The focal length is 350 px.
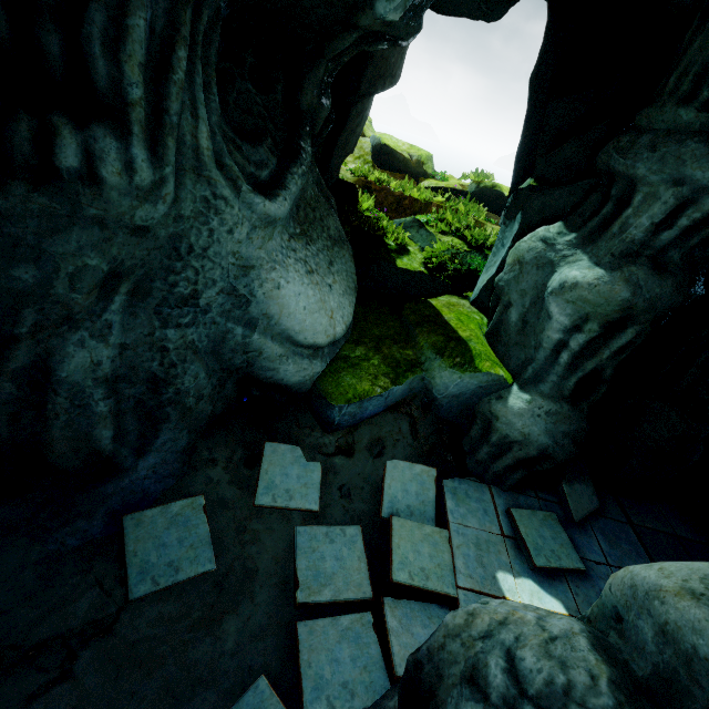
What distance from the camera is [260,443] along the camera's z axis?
4.62m

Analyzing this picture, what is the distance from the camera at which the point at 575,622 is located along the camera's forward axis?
1.73 meters

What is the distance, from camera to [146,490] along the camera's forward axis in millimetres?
3836

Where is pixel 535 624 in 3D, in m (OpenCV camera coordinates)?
(0.90, 1.34, 1.77)

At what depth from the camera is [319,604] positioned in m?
3.69

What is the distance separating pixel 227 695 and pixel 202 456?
2228 millimetres

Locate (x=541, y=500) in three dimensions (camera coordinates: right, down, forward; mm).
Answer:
(2892, 2257, 5492)

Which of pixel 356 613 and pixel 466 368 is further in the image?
pixel 466 368

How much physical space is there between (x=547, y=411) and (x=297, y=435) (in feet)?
11.1

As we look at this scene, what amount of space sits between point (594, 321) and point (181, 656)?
18.4ft

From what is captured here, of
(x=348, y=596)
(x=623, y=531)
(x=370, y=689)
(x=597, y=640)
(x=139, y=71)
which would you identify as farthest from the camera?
(x=623, y=531)

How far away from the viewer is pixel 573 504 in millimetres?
5262

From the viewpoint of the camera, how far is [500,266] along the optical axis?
20.4ft

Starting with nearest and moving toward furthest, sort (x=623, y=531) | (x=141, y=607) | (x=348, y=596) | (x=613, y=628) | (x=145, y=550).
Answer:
(x=613, y=628) → (x=141, y=607) → (x=145, y=550) → (x=348, y=596) → (x=623, y=531)

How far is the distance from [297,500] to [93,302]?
3000 millimetres

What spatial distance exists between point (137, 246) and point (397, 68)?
24.4 ft

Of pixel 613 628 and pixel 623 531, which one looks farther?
pixel 623 531

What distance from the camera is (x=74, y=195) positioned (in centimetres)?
235

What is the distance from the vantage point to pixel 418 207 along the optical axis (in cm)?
1041

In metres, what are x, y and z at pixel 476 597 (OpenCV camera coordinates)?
(1.39, 2.75, 4.02)

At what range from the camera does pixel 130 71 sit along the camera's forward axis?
231 centimetres

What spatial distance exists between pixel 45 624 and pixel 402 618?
3.23m

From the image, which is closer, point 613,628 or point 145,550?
point 613,628
